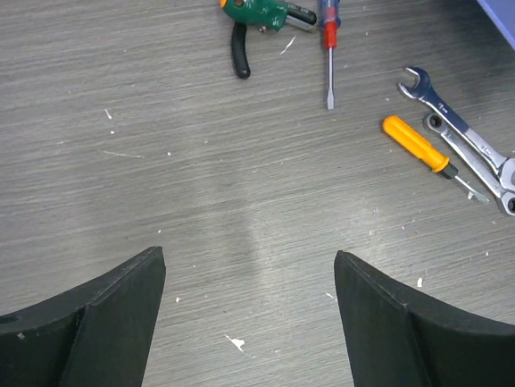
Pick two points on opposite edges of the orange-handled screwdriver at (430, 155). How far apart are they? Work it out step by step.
Physical size: about 13.6 cm
Endpoints: (385, 119), (486, 201)
Size in the image = sqrt((486 - 385)^2 + (201 - 119)^2) = 130 px
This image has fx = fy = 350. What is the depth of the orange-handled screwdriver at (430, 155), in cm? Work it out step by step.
Depth = focal length * physical size / size in the image = 350 * 13.6 / 130 = 36.6 cm
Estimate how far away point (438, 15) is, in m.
0.365
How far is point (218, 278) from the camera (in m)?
0.329
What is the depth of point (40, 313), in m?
0.078
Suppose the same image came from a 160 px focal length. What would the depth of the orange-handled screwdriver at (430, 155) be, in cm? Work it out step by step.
Depth = focal length * physical size / size in the image = 160 * 13.6 / 130 = 16.7 cm
